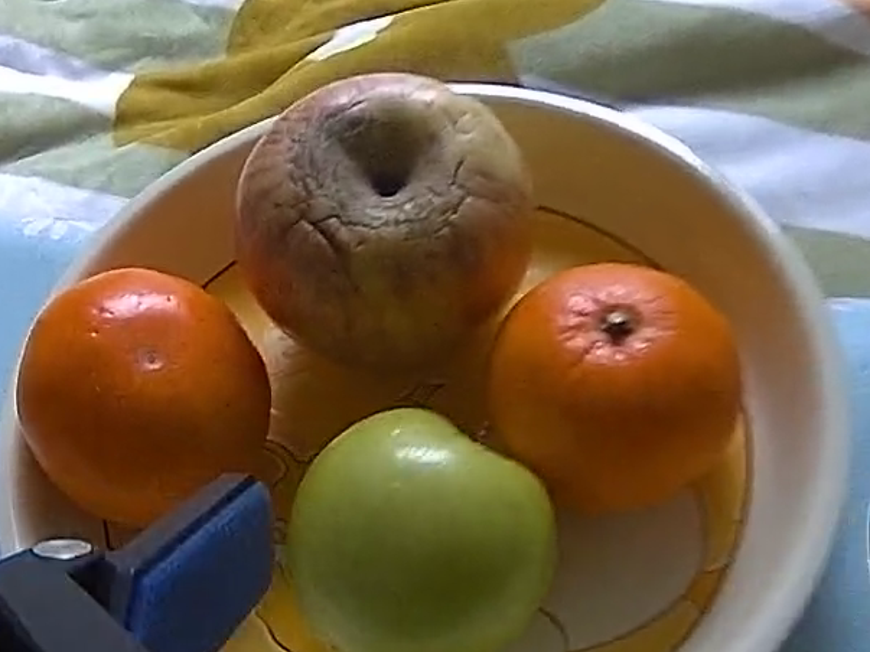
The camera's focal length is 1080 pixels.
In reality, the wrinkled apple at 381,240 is 6.8 cm wide.
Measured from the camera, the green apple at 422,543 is 19.6 cm away.
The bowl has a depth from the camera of 24.9 cm.
